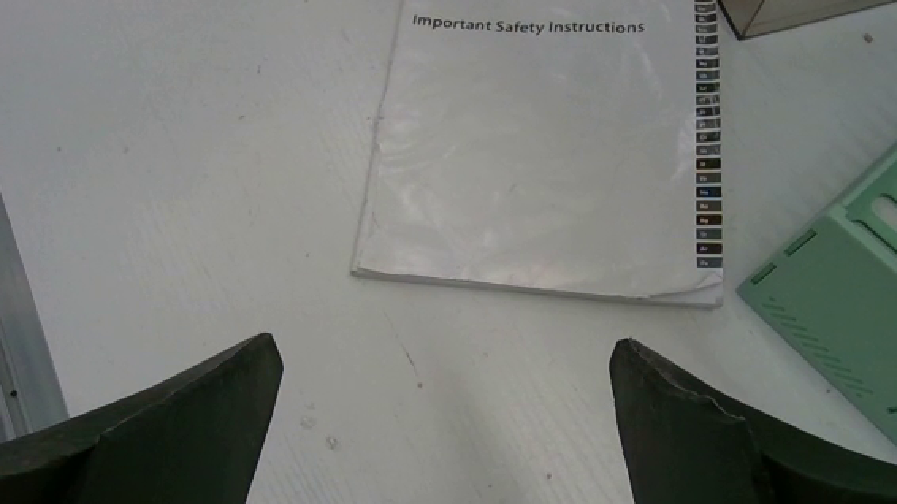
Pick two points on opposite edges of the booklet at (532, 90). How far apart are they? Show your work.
Actual span ≈ 18.1 cm
Endpoints: (388, 80), (718, 105)
Apparent span = √((718 − 388)² + (105 − 80)²) = 331 px
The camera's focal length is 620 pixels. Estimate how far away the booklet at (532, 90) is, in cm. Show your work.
Distance = focal length × actual span ÷ apparent span = 620 × 18.1 ÷ 331 = 33.9 cm
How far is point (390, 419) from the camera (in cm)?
29.0
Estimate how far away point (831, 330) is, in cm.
26.8
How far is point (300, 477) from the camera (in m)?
0.282
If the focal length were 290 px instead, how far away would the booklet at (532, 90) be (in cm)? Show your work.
Distance = focal length × actual span ÷ apparent span = 290 × 18.1 ÷ 331 = 15.9 cm
